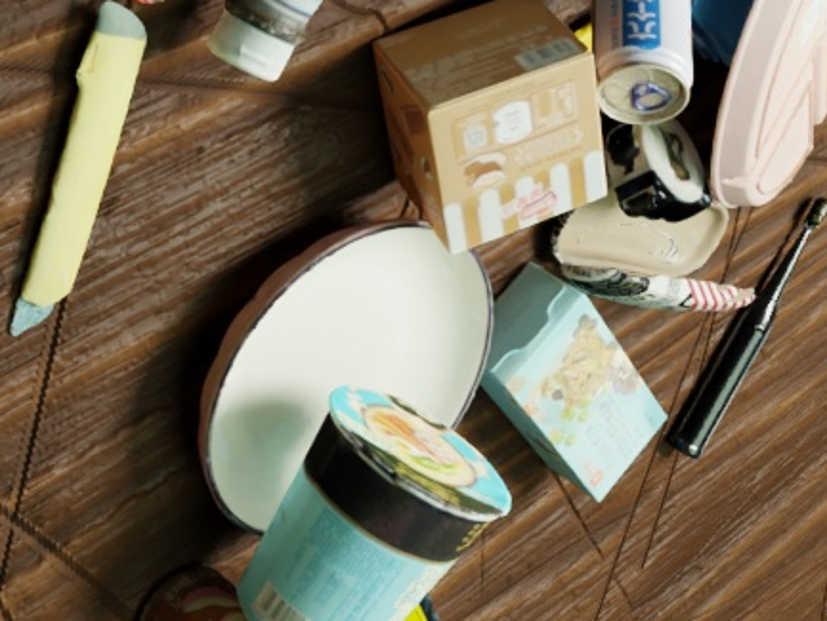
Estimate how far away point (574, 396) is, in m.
1.082
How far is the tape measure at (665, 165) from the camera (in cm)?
106.8
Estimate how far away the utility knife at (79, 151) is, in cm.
78.8
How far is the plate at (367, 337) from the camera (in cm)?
95.3
